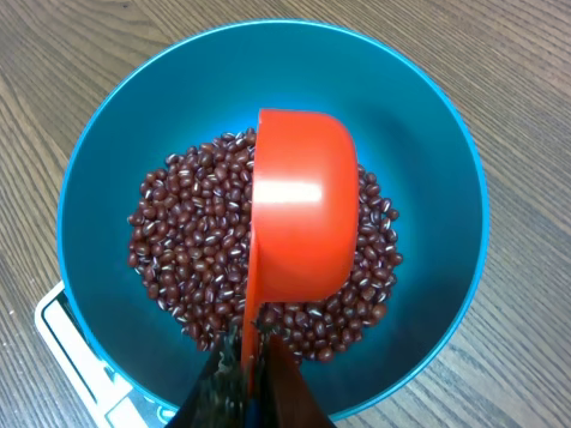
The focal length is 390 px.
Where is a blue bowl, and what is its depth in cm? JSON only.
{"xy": [283, 64], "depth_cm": 19.2}
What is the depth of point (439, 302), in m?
0.145
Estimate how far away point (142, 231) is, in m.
0.191
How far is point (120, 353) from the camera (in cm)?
14.2
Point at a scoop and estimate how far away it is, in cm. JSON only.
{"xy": [305, 169], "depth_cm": 10.3}
